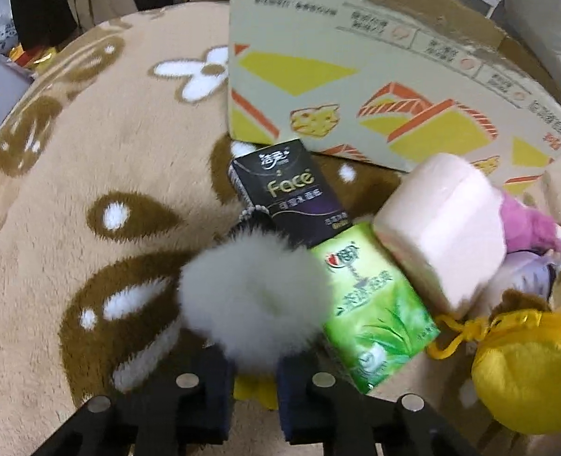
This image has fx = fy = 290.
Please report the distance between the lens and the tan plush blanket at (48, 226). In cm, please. Somewhere near 14.9 centimetres.
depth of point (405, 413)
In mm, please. Somewhere near 61 millimetres.
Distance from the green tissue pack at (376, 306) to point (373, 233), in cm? roughly 3.8 centimetres
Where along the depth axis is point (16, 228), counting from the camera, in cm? I'd estimate 14.8 centimetres.
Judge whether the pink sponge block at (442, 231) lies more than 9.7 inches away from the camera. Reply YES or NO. NO.
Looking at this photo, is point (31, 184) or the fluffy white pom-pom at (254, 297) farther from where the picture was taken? My answer is point (31, 184).
